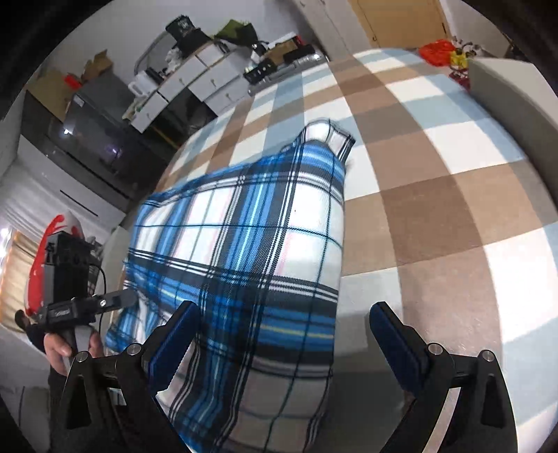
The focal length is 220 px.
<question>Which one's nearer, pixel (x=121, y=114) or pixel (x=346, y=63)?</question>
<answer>pixel (x=346, y=63)</answer>
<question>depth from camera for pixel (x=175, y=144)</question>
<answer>about 1.525 m</answer>
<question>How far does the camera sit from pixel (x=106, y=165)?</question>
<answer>about 1.356 m</answer>
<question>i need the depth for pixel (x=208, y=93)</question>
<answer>about 1.066 m</answer>
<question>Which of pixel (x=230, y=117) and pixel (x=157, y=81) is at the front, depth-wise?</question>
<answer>pixel (x=230, y=117)</answer>
